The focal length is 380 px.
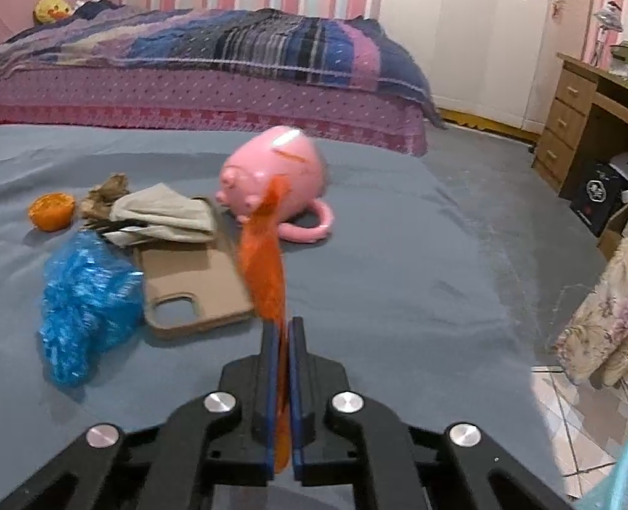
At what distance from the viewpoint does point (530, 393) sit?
22.2 cm

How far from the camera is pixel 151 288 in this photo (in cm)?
25.0

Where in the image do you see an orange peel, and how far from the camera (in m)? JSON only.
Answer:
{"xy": [52, 212], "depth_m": 0.274}

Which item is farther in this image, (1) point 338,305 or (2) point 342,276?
(2) point 342,276

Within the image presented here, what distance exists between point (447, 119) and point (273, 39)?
5.728ft

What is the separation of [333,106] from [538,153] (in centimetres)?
160.8

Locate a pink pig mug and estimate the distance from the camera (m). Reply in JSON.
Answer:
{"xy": [302, 177], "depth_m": 0.306}

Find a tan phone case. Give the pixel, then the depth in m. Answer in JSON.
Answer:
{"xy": [196, 294], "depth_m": 0.254}

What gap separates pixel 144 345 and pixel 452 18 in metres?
2.612

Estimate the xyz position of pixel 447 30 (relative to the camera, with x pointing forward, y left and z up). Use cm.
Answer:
(206.9, -91.5, 144.5)

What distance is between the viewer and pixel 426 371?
0.227 metres

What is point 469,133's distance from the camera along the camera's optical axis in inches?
90.94

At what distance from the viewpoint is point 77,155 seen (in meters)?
0.349

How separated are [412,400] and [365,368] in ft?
0.118

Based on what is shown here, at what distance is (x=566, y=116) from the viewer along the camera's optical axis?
1.674 m

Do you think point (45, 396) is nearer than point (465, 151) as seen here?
Yes

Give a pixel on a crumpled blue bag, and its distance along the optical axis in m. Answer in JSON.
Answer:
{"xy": [89, 306], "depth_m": 0.187}

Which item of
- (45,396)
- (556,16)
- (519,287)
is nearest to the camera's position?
(45,396)

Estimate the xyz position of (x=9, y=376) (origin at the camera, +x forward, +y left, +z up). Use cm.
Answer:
(17.0, 18.5, -8.0)

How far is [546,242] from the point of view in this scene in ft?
4.511

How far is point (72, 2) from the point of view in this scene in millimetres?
1882
